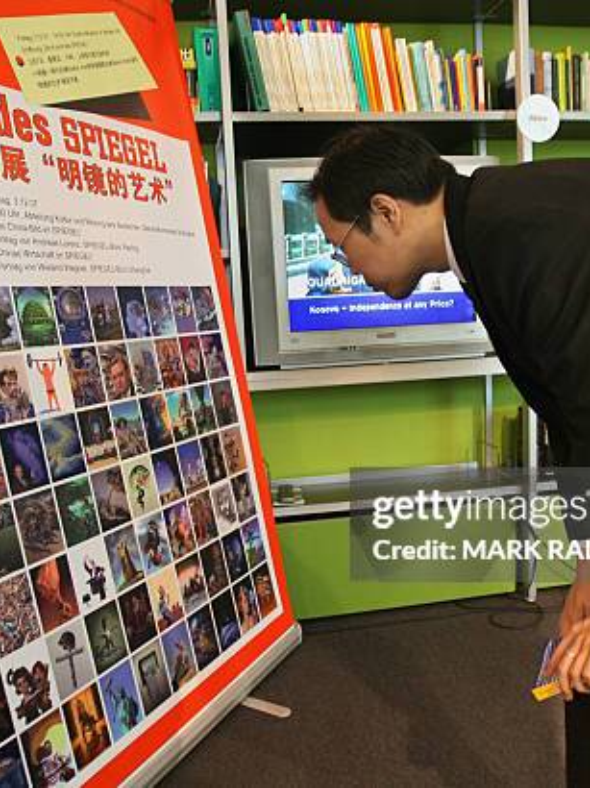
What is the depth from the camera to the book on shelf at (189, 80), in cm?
238.1
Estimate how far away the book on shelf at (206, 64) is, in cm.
234.4
